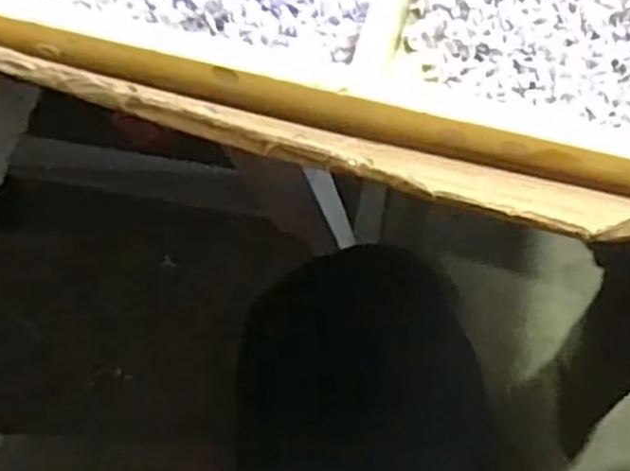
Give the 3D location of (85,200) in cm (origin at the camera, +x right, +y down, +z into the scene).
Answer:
(-29.2, -5.1, 102.4)

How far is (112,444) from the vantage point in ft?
3.413

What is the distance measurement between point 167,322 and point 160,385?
81mm

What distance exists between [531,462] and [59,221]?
0.678 meters

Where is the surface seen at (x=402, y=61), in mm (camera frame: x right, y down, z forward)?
(33, -66, 265)

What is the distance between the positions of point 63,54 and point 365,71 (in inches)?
4.42

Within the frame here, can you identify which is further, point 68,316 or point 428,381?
point 68,316

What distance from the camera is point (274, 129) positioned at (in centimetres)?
24.6

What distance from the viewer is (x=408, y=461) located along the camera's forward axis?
17.83 inches

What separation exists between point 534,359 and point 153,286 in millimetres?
529

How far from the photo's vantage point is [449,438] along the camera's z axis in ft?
1.524

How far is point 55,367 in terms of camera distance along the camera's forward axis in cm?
103.3

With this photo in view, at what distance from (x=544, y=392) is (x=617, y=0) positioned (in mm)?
763

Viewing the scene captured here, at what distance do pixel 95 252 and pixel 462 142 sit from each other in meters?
0.864

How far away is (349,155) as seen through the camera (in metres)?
0.234

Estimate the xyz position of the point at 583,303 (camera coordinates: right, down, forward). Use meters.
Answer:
(0.369, 0.096, 0.961)

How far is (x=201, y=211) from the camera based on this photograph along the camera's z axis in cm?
106.1

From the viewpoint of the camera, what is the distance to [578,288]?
0.971 meters

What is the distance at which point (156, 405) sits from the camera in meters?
1.062
